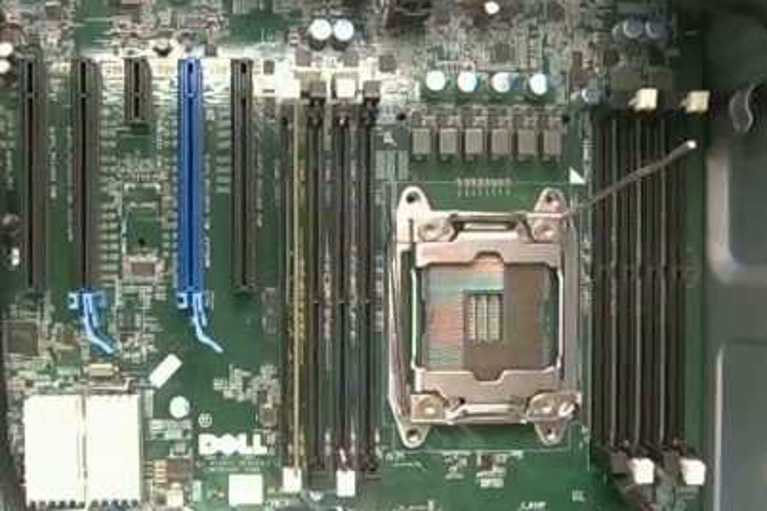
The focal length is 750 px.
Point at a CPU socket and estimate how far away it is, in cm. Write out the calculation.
Position in the image: (485, 283)
Edge pixels: (483, 212), (483, 424)
Apparent size = 424 - 212 = 212 px
True size: about 8.3 cm
Depth = focal length * true size / apparent size = 750 * 8.3 / 212 = 29.4 cm
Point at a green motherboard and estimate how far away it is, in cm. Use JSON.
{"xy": [229, 319], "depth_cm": 29.7}
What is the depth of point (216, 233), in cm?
29.7
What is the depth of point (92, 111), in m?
0.290
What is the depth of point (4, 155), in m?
0.294
